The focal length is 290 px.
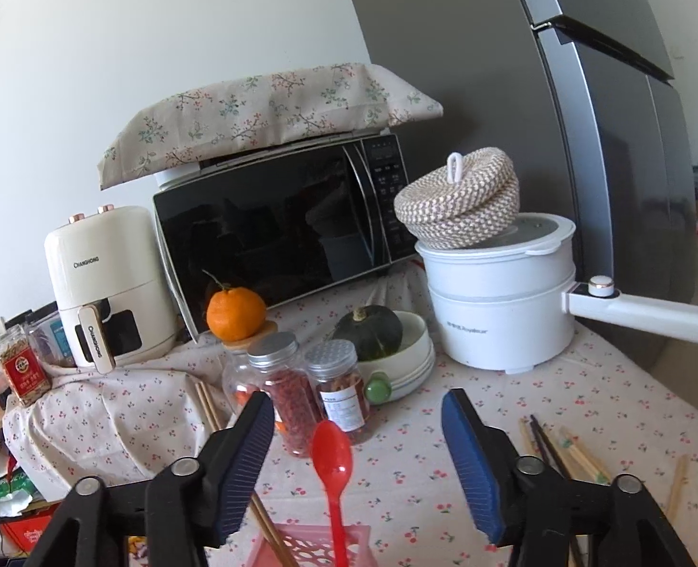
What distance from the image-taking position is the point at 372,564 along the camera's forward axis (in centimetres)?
17.3

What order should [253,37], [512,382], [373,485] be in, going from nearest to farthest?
[373,485] → [512,382] → [253,37]

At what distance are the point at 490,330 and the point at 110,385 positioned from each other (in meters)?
0.630

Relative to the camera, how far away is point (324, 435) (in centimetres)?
19.7

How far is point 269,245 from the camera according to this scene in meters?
0.581

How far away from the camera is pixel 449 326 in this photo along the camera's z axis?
476mm

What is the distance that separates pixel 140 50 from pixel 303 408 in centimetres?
96.6

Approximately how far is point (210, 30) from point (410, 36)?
1.761 feet

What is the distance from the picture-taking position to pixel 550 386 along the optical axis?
1.281ft

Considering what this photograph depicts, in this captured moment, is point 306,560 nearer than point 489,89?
Yes

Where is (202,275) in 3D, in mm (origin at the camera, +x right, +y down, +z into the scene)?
(-238, -15, 538)

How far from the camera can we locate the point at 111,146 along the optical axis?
1.322 ft

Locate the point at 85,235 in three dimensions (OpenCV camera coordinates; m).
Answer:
(-0.463, -0.091, 0.488)

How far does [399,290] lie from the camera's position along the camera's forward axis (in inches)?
28.87

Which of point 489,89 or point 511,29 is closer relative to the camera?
point 511,29

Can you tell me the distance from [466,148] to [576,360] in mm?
508

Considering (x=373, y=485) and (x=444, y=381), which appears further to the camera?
(x=444, y=381)

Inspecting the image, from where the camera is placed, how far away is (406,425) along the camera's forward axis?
41.0 cm

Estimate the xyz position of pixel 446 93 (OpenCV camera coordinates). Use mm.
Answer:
(217, -435, 696)

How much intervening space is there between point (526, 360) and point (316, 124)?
48.9 centimetres

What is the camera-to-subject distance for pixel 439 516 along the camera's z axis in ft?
0.877

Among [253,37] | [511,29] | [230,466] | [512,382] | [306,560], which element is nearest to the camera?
[230,466]

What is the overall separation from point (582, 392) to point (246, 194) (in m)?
0.571
